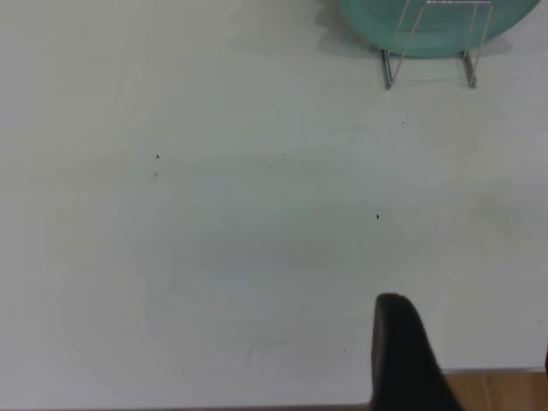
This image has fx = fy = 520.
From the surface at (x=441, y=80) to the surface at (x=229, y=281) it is 299 mm.
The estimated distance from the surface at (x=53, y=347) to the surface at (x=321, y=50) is 386 mm.
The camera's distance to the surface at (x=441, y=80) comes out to 540 mm.
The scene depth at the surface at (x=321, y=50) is 563 mm.
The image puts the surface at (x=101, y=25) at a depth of 586 mm.
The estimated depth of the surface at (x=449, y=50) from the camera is 544 mm.
